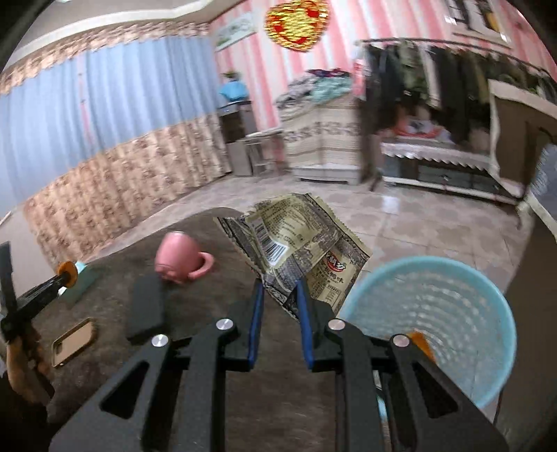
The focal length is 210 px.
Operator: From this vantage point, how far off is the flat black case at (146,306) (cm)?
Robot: 27.6
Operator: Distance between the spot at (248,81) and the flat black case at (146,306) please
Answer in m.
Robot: 2.995
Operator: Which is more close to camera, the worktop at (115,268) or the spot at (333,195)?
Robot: worktop at (115,268)
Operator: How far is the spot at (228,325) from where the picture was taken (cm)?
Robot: 7.3
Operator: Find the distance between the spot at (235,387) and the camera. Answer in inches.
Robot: 6.8
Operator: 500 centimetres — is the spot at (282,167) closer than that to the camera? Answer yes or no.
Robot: Yes.
